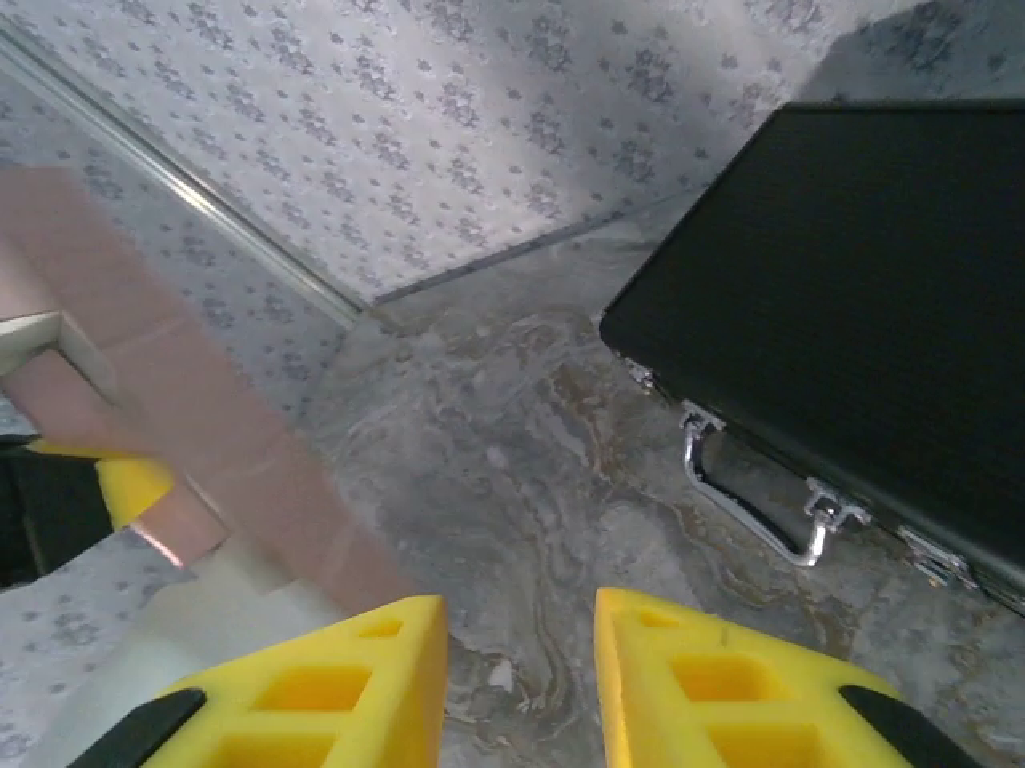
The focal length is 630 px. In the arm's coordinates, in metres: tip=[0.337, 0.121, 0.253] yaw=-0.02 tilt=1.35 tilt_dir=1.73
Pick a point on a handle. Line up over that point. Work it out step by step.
Handle: pixel (827, 508)
Spot straight below the gripper: below the picture
Offset right in the picture ~ 0.019 m
Offset up in the picture ~ 0.128 m
Picture right, in the arm's axes = (cos(yaw), sin(yaw)) = (cos(-0.02), sin(-0.02)) = (1.000, -0.020)
Picture up, in the arm's axes = (-sin(yaw), cos(yaw)) = (0.020, 1.000)
Move = offset right * picture right + offset up * picture up = 0.019 * (1.000, -0.020) + 0.128 * (0.020, 1.000) = (0.022, 0.128) m
New position = tip + move = (0.337, 0.121) + (0.022, 0.128) = (0.359, 0.249) m
Length of the move = sqrt(0.022**2 + 0.128**2) = 0.130 m
Lined up before moving (within 0.02 m)? 0.130 >= 0.02, so no
